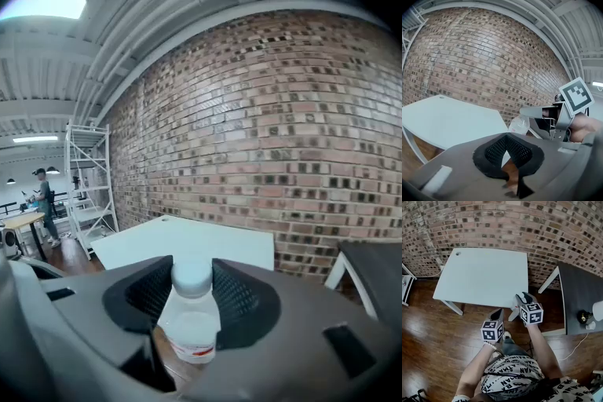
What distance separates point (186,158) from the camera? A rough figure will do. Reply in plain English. Approximately 31 inches.
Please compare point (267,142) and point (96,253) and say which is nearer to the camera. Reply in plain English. The closer one is point (96,253).
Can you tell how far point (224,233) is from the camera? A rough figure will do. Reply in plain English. Approximately 26 inches.
